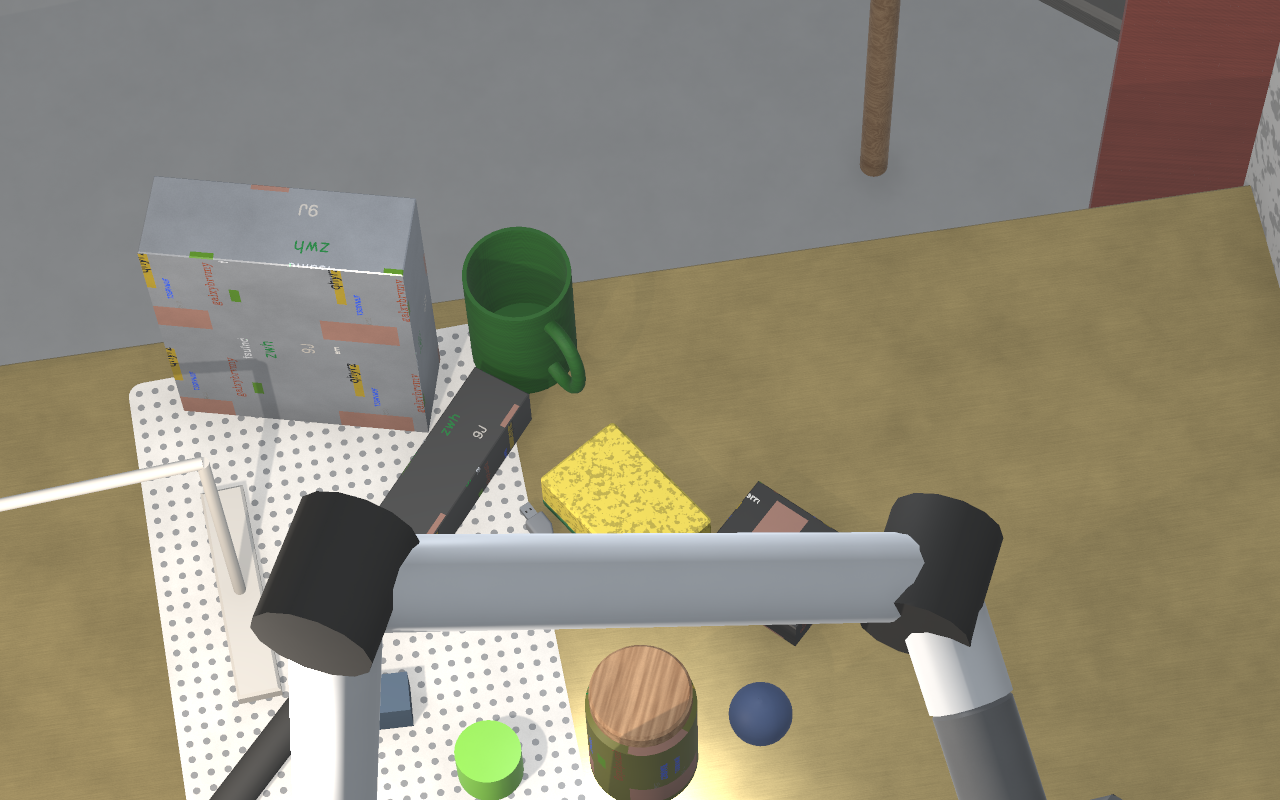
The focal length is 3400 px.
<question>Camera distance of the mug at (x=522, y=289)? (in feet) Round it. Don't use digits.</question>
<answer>eight feet</answer>
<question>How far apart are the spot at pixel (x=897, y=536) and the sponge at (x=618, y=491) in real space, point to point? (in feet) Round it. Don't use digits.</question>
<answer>two feet</answer>
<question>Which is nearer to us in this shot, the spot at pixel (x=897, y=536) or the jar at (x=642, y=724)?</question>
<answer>the spot at pixel (x=897, y=536)</answer>
